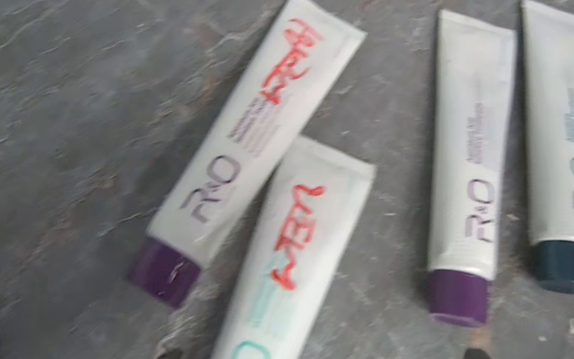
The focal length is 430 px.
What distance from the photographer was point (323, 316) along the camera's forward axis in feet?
0.678

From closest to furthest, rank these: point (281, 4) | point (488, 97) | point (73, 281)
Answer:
1. point (73, 281)
2. point (488, 97)
3. point (281, 4)

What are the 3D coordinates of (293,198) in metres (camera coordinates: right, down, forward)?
(0.004, 0.008, 0.204)

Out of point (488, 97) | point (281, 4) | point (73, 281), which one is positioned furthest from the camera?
point (281, 4)

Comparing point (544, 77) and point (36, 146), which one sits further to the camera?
point (544, 77)

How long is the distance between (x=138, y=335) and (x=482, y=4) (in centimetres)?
25.8

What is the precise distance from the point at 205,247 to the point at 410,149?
0.118 metres

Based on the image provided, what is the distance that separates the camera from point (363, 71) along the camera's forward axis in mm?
236

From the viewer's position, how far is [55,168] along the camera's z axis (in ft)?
0.688

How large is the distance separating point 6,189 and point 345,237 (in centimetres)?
15.7

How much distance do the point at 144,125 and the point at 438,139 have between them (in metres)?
0.151

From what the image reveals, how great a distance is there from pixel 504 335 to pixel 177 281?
0.160m

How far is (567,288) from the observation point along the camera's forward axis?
206 mm

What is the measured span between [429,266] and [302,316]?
0.065m

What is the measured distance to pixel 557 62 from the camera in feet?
0.780

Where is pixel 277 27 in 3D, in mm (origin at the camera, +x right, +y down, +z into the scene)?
(-5, -78, 228)

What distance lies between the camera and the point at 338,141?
22.6cm

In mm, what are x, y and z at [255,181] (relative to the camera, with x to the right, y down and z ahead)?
(-13, 0, 198)

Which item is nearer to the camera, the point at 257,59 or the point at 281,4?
the point at 257,59

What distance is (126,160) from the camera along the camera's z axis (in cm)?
21.4

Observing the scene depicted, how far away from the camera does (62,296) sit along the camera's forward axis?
0.198 meters

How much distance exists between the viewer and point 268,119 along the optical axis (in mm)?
202

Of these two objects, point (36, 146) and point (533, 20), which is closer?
point (36, 146)
